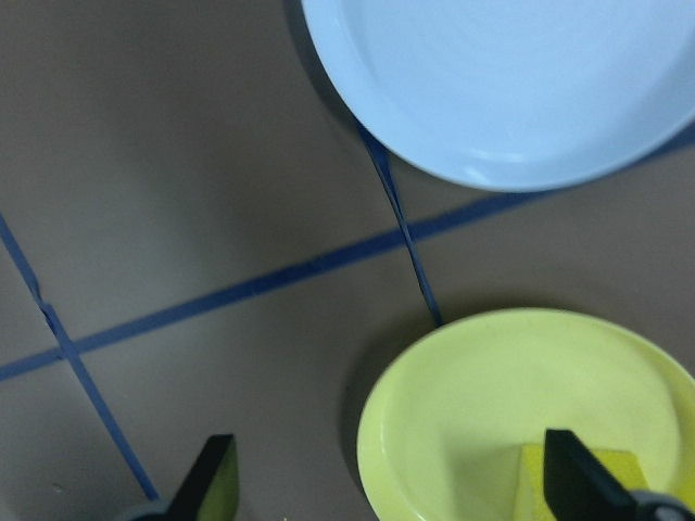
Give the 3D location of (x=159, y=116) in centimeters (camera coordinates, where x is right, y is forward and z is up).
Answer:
(-10.6, 27.6, 7.9)

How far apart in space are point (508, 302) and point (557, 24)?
14.1 cm

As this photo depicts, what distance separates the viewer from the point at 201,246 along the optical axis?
0.974 feet

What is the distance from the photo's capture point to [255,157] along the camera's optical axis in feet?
0.897

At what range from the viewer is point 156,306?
317 millimetres

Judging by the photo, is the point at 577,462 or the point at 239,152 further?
the point at 239,152

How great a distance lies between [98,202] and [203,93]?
0.097m

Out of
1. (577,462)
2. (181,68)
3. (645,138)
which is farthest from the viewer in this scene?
(181,68)

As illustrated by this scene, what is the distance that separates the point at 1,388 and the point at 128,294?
14.6 centimetres

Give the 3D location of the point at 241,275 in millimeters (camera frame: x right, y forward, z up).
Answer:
(-65, 298, -9)

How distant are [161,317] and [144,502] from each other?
6.29 inches

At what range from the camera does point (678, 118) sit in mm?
226

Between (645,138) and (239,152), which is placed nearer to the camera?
(645,138)

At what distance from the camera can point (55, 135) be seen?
0.958 ft

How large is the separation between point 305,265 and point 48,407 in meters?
0.233

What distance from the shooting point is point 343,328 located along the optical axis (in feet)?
0.974

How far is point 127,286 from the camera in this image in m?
0.316

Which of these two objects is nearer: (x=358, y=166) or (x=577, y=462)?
(x=577, y=462)

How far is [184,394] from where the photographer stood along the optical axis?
1.098 feet

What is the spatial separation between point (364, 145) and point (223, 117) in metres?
0.078

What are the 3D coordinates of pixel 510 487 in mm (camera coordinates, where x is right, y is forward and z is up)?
(99, 311, -142)

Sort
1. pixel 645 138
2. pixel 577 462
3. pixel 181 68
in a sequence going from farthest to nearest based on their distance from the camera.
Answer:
pixel 181 68
pixel 645 138
pixel 577 462

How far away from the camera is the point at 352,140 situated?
26.0 centimetres
